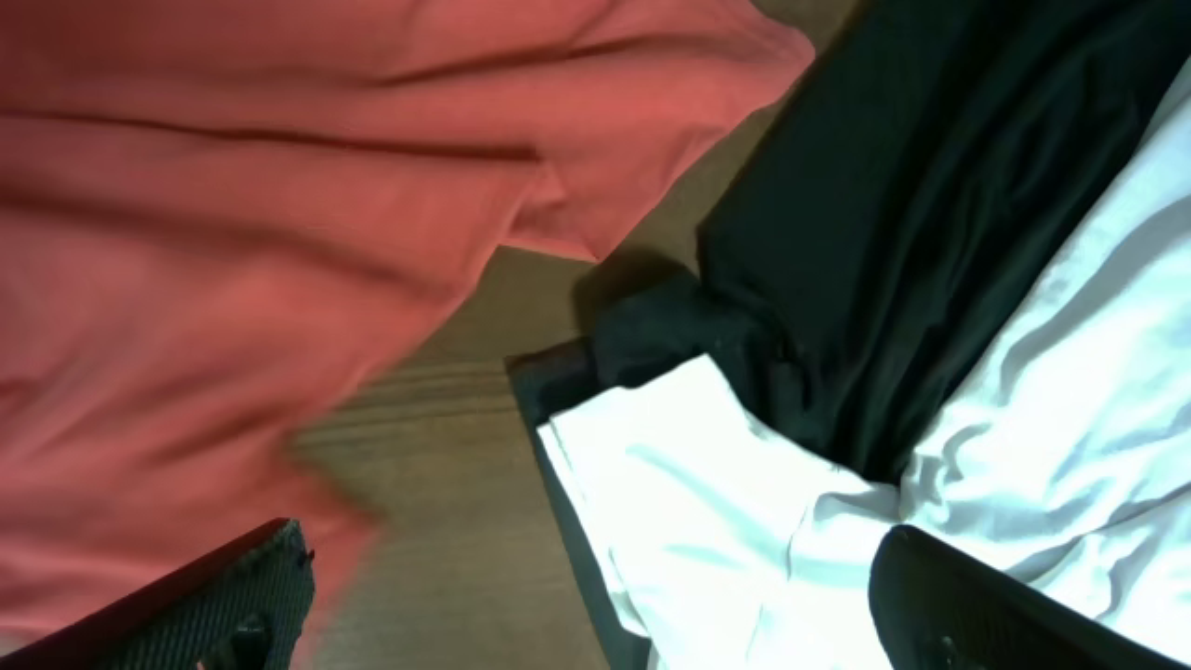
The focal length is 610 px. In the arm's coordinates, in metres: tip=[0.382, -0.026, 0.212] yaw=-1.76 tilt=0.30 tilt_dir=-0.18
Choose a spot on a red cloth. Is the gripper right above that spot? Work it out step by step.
Red cloth: at (283, 157)
Where the gripper would land: (594, 346)
Error right in the picture ≈ -0.158 m
Error up in the picture ≈ 0.096 m
Picture right, in the arm's axes = (cos(yaw), sin(yaw)) = (cos(-1.76), sin(-1.76)) = (-0.188, -0.982)
Picture up, in the arm's axes = (-sin(yaw), cos(yaw)) = (0.982, -0.188)
Move = error right * picture right + error up * picture up = -0.158 * (-0.188, -0.982) + 0.096 * (0.982, -0.188) = (0.124, 0.137) m
Target = tip + move = (0.382, -0.026) + (0.124, 0.137) = (0.506, 0.111) m
Length of the move = sqrt(0.124^2 + 0.137^2) = 0.185 m
Lined up (within 0.02 m)? 0.185 >= 0.02, so no
